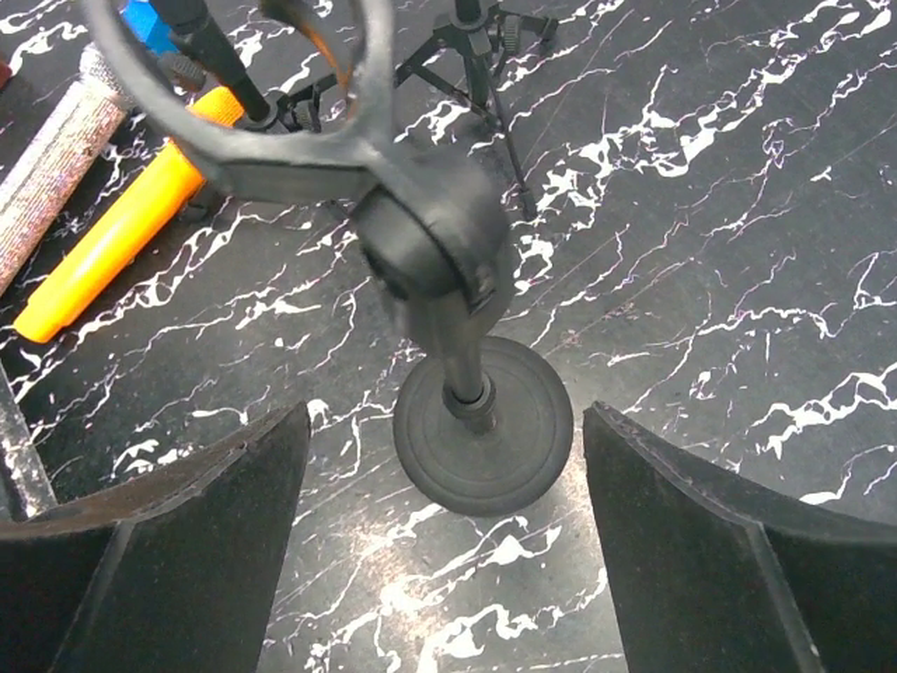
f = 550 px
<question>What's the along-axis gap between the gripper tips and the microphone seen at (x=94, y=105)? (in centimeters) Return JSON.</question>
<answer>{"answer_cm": 32.7}</answer>
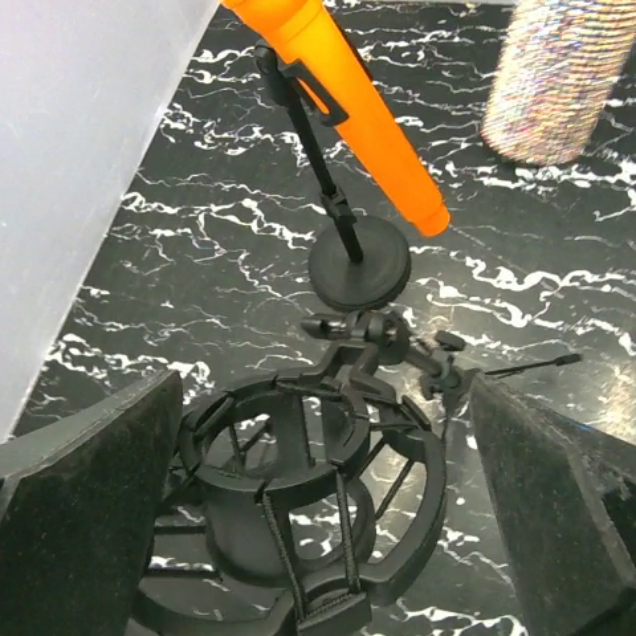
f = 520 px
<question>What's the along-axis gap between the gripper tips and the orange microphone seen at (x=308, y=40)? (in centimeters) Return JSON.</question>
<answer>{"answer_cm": 21.2}</answer>
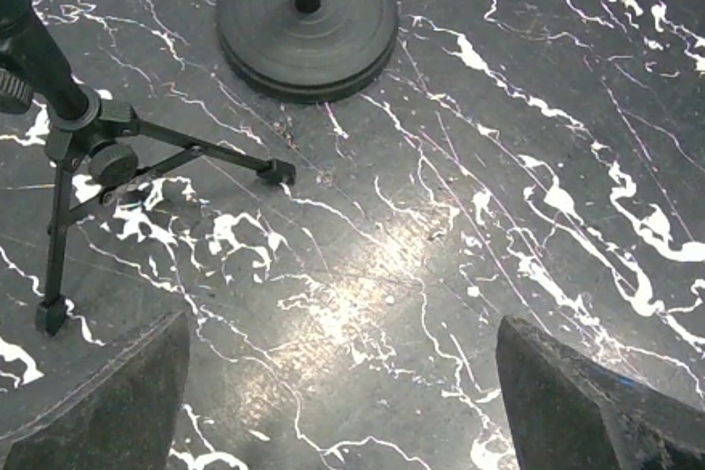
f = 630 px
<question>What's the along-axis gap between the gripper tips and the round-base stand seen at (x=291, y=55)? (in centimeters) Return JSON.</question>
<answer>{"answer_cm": 25.1}</answer>
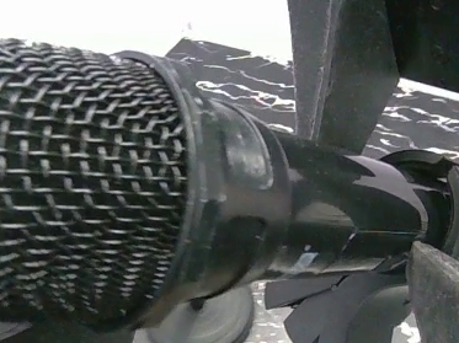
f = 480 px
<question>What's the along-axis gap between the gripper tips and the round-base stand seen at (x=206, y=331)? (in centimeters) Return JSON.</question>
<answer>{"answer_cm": 12.0}</answer>
